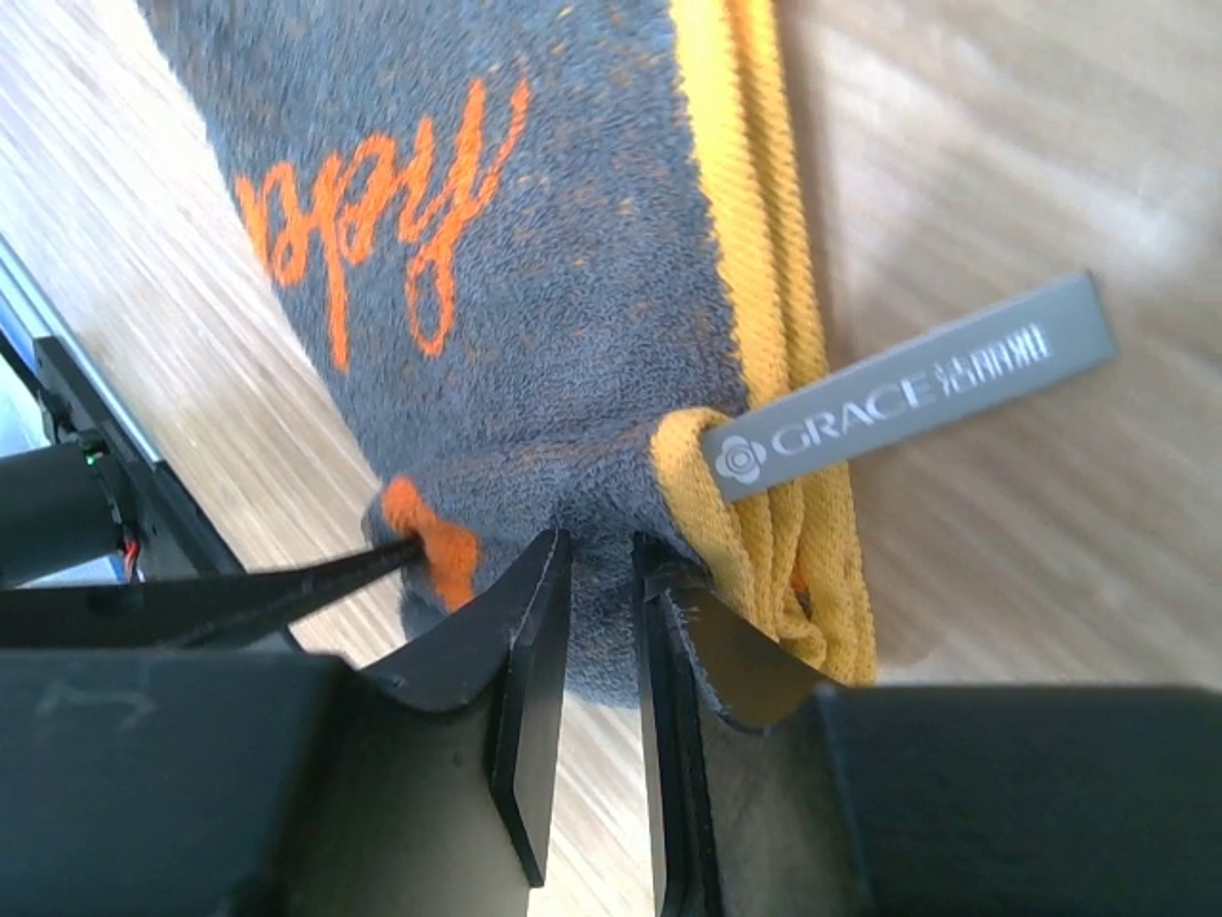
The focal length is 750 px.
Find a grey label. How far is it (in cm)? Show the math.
Location: (1045, 335)
Edge pixels: (713, 469), (1102, 313)
Size in pixels = √((1102 − 713)² + (469 − 313)²) = 419 px
Physical size ≈ 5.6 cm
Distance = focal length × physical size / size in pixels = 750 × 5.6 / 419 = 10.0 cm
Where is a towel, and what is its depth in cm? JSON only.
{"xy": [520, 211], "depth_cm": 14.1}
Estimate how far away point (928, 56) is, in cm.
10.0
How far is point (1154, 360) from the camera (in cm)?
9.4
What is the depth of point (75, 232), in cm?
34.9
